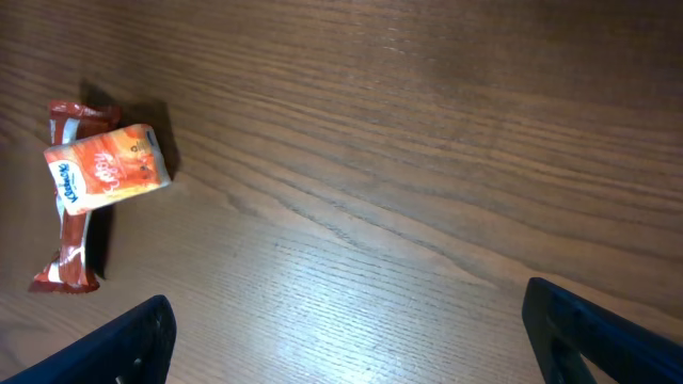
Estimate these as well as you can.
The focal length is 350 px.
In the photo, the orange packet @ (108,169) is found to the left of the gripper.
For the fingertips to be even with the orange packet @ (108,169), the arm must advance 16.7cm.
